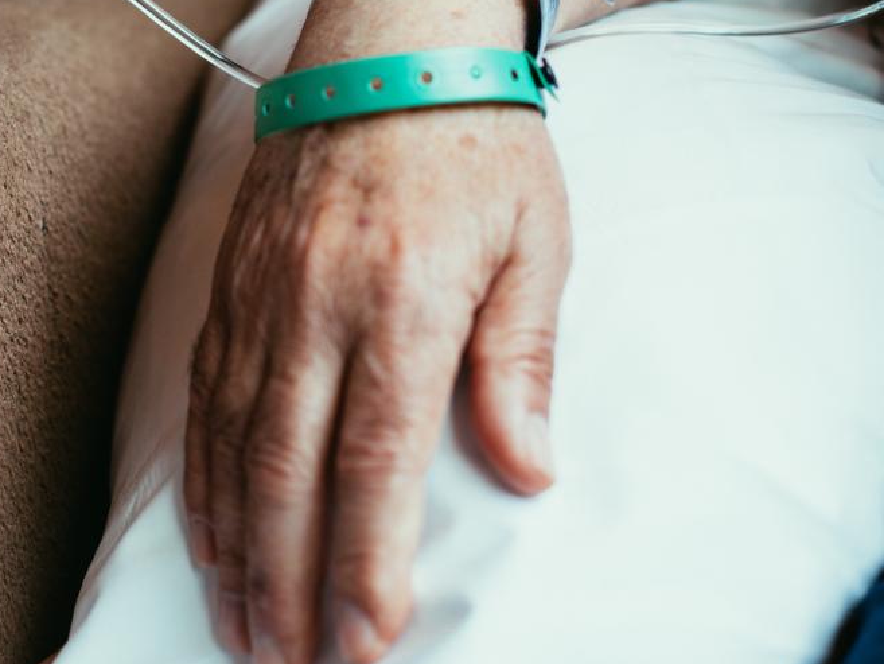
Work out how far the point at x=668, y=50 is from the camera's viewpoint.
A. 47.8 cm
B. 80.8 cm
A. 47.8 cm
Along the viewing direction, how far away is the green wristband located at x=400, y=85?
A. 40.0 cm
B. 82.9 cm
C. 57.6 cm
A. 40.0 cm
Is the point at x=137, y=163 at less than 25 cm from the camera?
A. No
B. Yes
A. No
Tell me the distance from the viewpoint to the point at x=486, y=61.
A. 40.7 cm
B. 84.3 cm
A. 40.7 cm
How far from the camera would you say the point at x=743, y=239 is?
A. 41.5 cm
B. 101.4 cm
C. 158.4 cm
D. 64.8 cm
A. 41.5 cm
